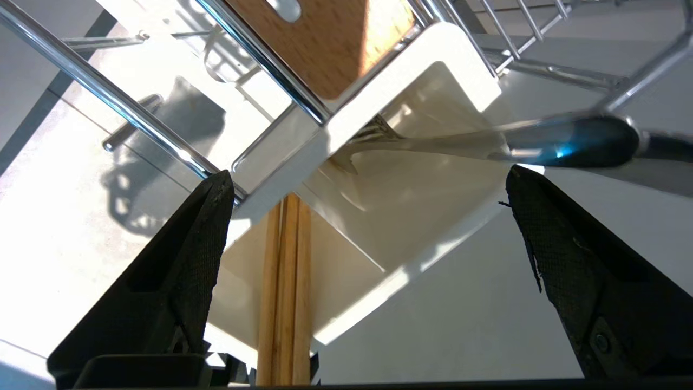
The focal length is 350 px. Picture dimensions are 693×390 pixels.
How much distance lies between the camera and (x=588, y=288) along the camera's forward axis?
0.256 feet

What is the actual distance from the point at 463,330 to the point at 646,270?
12.0 centimetres

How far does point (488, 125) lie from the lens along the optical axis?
136 mm

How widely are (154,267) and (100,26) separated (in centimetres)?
66.5

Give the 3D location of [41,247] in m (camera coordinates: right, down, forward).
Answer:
(-0.632, 0.097, 0.728)

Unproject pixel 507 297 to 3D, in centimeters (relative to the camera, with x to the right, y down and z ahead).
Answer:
(8.0, 4.9, 17.5)

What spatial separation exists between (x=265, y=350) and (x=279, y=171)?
0.09 meters

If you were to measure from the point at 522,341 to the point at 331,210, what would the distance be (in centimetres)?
10.6

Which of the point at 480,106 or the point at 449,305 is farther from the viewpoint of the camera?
the point at 449,305

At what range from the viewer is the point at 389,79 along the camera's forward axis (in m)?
0.12

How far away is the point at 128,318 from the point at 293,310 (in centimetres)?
11.5

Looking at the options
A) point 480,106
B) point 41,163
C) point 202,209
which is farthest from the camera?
point 41,163

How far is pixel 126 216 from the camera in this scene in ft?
2.39

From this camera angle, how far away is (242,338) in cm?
16.3

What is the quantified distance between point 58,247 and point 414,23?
893mm

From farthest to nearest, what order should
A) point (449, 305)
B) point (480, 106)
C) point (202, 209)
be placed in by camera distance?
point (449, 305)
point (480, 106)
point (202, 209)

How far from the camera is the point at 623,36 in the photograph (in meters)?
0.24

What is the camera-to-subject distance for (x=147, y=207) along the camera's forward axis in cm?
72.6

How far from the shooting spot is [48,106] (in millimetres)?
617

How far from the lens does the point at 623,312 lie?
0.07 metres

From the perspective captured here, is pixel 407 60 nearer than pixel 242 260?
Yes

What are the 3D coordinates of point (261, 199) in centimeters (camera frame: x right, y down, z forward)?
(-3.2, 0.0, 13.4)
